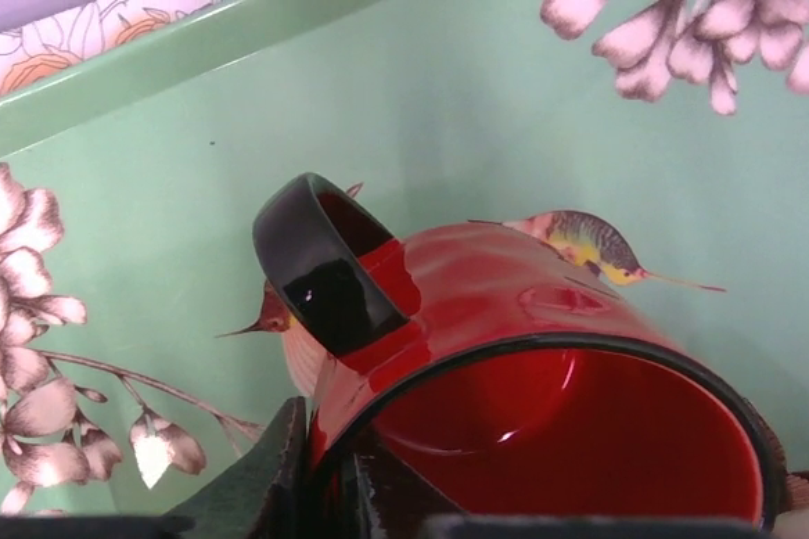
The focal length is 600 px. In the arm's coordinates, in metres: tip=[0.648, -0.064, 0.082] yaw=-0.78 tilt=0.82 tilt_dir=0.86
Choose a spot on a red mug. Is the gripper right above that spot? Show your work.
Red mug: pixel (549, 320)
Where the gripper would land: (322, 412)
Gap right in the image ≈ 0.044 m
Gap up in the image ≈ 0.024 m
Image right, in the arm's axes = (cos(yaw), sin(yaw)) = (cos(-0.78), sin(-0.78)) = (0.711, -0.703)
Image up, in the arm's axes = (-sin(yaw), cos(yaw)) = (0.703, 0.711)
Move = gap right · image right + gap up · image up = 0.044 · (0.711, -0.703) + 0.024 · (0.703, 0.711) = (0.048, -0.014) m
Target = tip + move = (0.648, -0.064) + (0.048, -0.014) = (0.696, -0.078) m
Distance to move = √(0.048² + (-0.014)²) = 0.050 m
Lined up (within 0.02 m)? 0.050 ≥ 0.02, so no
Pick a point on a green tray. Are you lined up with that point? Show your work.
Green tray: pixel (79, 153)
Where the gripper would land: (322, 412)
Gap right in the image ≈ -0.087 m
Gap up in the image ≈ 0.080 m
Image right, in the arm's axes = (cos(yaw), sin(yaw)) = (cos(-0.78), sin(-0.78)) = (0.711, -0.703)
Image up, in the arm's axes = (-sin(yaw), cos(yaw)) = (0.703, 0.711)
Move = gap right · image right + gap up · image up = -0.087 · (0.711, -0.703) + 0.080 · (0.703, 0.711) = (-0.006, 0.118) m
Target = tip + move = (0.648, -0.064) + (-0.006, 0.118) = (0.642, 0.054) m
Distance to move = √((-0.006)² + 0.118²) = 0.118 m
Lined up (within 0.02 m)? 0.118 ≥ 0.02, so no
